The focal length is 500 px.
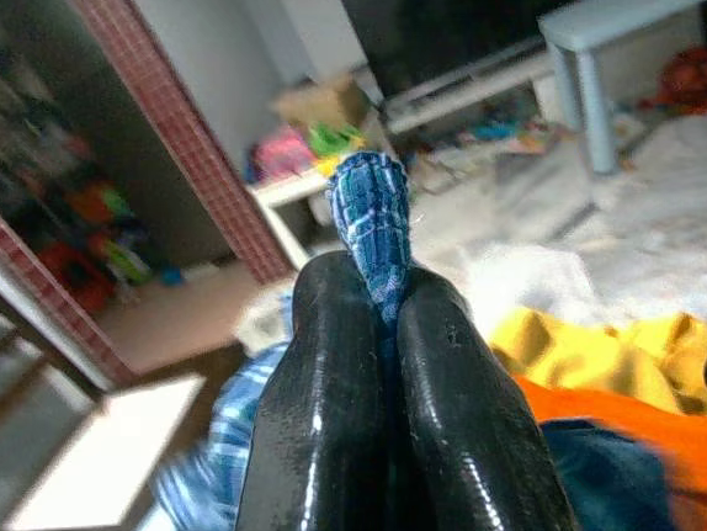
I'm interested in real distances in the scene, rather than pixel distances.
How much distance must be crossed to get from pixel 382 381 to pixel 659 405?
0.971ft

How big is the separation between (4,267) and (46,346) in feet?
0.656

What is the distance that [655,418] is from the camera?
0.886 ft

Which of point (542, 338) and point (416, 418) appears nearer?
point (416, 418)

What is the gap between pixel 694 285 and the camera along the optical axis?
43.46 inches

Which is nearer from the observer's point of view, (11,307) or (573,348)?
(573,348)

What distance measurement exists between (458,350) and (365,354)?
1.2 centimetres

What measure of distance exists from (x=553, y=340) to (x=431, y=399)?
0.312 m

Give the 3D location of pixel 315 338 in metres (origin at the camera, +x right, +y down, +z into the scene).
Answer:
(-0.005, 0.010, 0.066)

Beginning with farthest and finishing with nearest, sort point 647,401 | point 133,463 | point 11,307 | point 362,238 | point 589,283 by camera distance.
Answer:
point 589,283, point 11,307, point 133,463, point 647,401, point 362,238

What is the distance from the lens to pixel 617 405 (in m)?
0.282

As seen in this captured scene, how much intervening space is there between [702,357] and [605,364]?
0.187 feet

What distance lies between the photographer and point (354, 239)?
83mm

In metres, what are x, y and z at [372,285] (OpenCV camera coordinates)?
(0.003, 0.003, 0.078)

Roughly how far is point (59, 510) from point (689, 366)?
867 millimetres

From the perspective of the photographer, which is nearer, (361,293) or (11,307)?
(361,293)

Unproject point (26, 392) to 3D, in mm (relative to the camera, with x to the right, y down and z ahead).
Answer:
(-625, 243, 928)

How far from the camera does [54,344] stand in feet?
3.271

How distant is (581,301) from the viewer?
1203mm

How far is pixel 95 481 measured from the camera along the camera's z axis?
0.782 meters

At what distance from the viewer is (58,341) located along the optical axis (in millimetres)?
1068

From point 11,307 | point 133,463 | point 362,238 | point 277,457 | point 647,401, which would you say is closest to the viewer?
point 277,457

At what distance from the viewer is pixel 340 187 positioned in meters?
0.091
